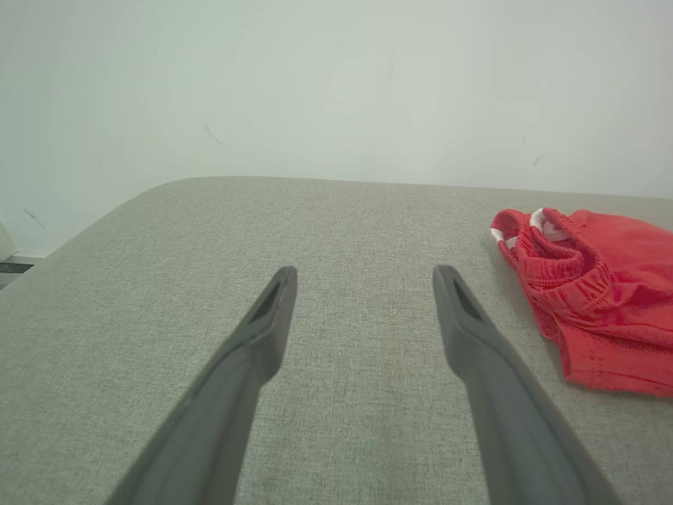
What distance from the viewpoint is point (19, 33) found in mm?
593

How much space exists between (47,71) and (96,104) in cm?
9.8

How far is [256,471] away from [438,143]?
0.573m

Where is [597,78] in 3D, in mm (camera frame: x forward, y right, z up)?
(507, 420, 281)

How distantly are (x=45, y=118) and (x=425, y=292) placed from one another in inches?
31.72

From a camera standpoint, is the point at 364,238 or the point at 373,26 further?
the point at 373,26

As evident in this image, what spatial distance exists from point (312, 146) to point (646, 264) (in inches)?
20.93

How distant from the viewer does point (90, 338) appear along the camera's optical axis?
236 mm

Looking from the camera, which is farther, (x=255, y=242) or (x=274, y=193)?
(x=274, y=193)

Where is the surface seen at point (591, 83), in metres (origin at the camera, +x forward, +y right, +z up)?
(0.512, 0.412, 0.276)

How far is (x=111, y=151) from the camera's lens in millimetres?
685

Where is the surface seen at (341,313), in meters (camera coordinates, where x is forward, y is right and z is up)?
(0.240, 0.003, -0.044)

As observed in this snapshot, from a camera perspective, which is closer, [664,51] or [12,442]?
[12,442]

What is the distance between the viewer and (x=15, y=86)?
64.2cm

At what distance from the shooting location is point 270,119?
615mm

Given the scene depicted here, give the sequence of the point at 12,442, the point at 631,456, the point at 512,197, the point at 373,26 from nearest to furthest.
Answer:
1. the point at 631,456
2. the point at 12,442
3. the point at 512,197
4. the point at 373,26

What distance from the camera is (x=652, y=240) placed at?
0.762 feet

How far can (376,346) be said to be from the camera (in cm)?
21.6

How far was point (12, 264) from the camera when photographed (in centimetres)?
82.6

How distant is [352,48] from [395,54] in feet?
0.226

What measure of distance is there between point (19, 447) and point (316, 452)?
0.526 ft

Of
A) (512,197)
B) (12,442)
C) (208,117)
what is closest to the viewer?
(12,442)

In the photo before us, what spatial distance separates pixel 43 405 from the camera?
19.6 centimetres
